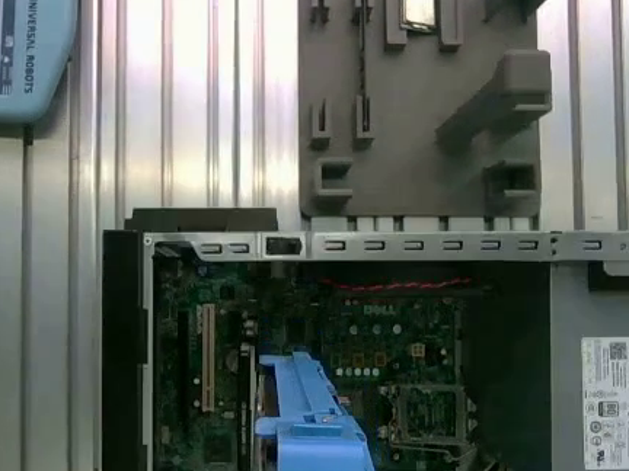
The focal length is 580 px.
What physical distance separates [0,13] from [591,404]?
1.698 ft

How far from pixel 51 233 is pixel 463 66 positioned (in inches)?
15.10

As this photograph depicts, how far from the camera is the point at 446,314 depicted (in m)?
0.484

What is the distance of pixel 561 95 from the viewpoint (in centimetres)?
53.9

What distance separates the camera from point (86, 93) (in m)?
0.497

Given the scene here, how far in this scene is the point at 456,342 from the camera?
1.591 ft

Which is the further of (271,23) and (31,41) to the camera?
(271,23)

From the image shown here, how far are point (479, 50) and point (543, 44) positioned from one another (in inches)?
2.46

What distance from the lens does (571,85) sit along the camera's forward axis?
0.541 meters

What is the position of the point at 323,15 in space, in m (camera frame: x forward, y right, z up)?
(0.512, 0.007, 0.188)

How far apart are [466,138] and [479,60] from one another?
0.249 ft

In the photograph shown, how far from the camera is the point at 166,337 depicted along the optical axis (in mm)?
458

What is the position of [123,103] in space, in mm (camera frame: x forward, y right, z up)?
(499, -166, 114)

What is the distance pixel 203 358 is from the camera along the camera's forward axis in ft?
1.471

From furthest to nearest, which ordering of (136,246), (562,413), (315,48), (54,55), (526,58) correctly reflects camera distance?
(315,48) > (54,55) > (526,58) > (562,413) > (136,246)

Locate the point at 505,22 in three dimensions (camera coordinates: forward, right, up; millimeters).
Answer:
(533, 166, 185)

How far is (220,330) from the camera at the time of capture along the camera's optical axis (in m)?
0.460

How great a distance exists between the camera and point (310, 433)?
12.8cm

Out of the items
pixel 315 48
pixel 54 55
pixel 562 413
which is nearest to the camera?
pixel 562 413

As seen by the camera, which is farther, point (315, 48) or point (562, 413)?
point (315, 48)

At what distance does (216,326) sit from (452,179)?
0.237 meters

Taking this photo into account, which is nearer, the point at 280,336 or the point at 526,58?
the point at 526,58

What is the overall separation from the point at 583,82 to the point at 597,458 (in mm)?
341
